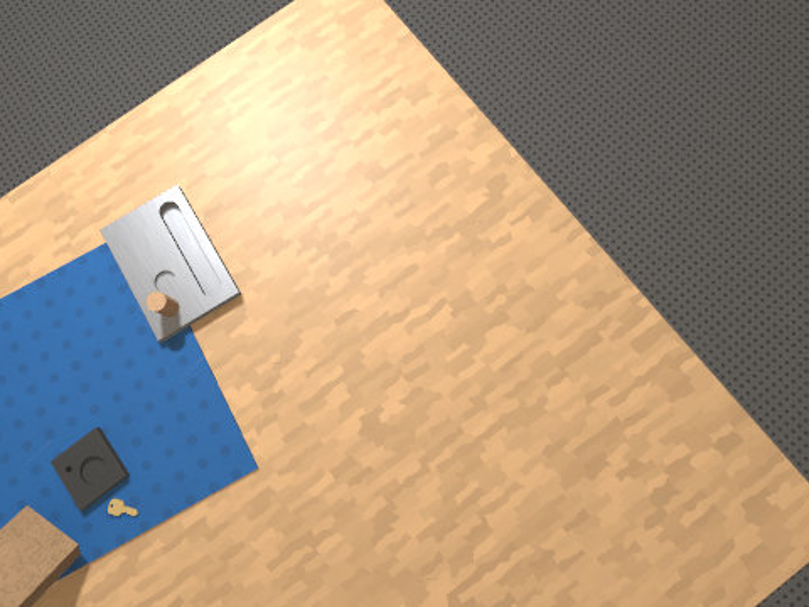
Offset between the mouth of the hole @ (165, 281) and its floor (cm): 0.5
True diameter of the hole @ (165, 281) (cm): 3.0
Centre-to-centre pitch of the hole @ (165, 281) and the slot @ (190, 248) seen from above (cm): 5.4
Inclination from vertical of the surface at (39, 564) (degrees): 53
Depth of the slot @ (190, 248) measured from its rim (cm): 1.2
